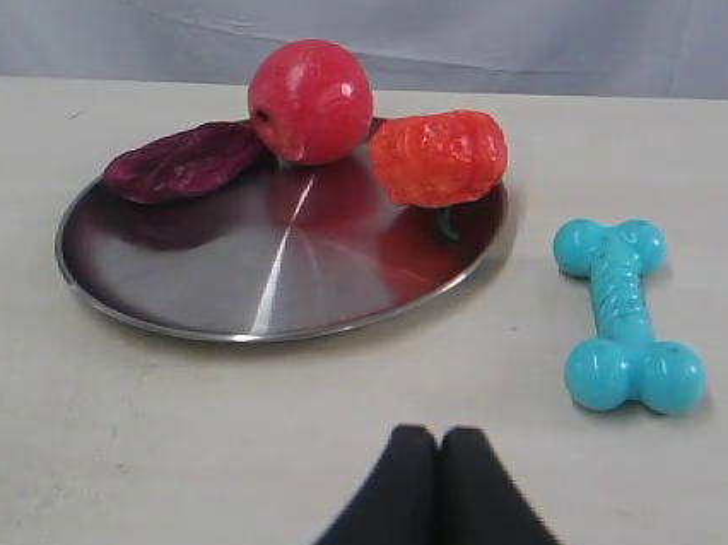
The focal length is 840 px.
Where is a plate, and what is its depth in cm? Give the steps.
Pixel: (293, 251)
Edges: (64, 275), (505, 224)
Size in pixels = √((505 − 64)² + (275 − 224)²) = 444 px
Real size ≈ 24.4 cm
Distance = focal length × real size ÷ size in pixels = 840 × 24.4 ÷ 444 = 46.2 cm
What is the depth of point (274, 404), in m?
0.39
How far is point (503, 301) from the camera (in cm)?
44.8
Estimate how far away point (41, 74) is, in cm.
109.1
